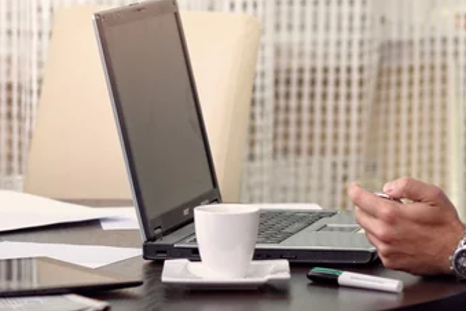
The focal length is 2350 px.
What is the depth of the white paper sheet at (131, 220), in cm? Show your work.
Edges: (105, 213), (322, 208)
Physical size ~ 26.7 cm
Size in the image = sqrt((322 - 105)**2 + (213 - 208)**2) = 217 px
Depth = focal length * physical size / size in the image = 2350 * 26.7 / 217 = 289.1 cm
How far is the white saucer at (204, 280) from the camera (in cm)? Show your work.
Edges: (161, 273), (290, 275)
Physical size ~ 13.6 cm
Size in the image = sqrt((290 - 161)**2 + (275 - 273)**2) = 129 px
Depth = focal length * physical size / size in the image = 2350 * 13.6 / 129 = 247.8 cm
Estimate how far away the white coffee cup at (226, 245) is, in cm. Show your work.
Edges: (226, 204), (226, 278)
Physical size ~ 7.8 cm
Size in the image = 278 - 204 = 74 px
Depth = focal length * physical size / size in the image = 2350 * 7.8 / 74 = 247.7 cm
